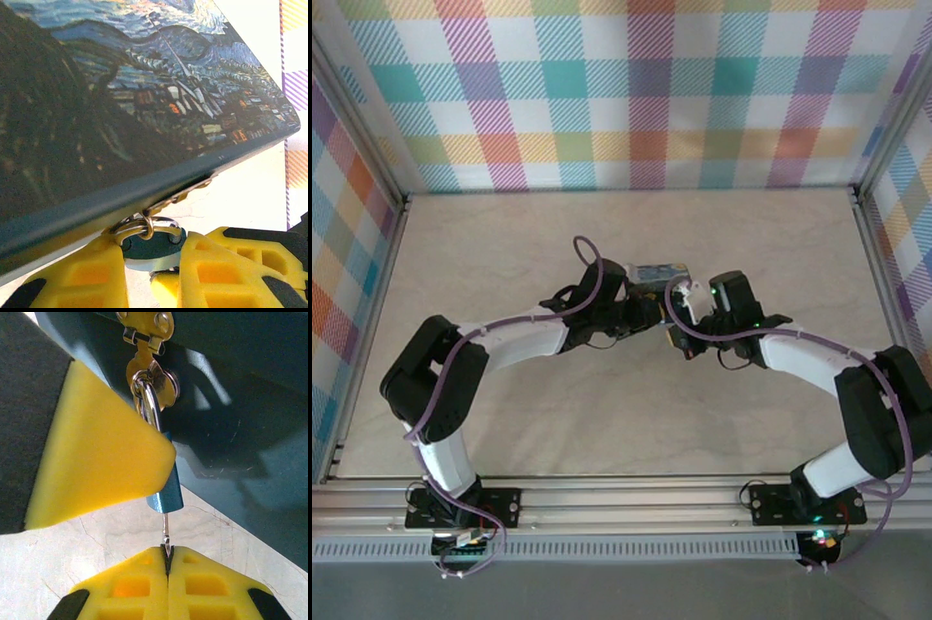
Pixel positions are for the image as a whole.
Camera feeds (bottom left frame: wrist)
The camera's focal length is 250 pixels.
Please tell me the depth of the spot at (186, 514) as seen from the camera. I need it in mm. About 170 millimeters from the camera.
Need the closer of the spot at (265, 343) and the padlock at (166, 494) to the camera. The closer one is the spot at (265, 343).
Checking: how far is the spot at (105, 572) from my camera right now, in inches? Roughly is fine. 3 inches from the camera.
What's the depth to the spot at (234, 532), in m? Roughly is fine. It's roughly 0.15 meters from the lens.
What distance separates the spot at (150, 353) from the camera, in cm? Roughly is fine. It's about 8 centimeters away.
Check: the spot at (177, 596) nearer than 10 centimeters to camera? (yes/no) yes
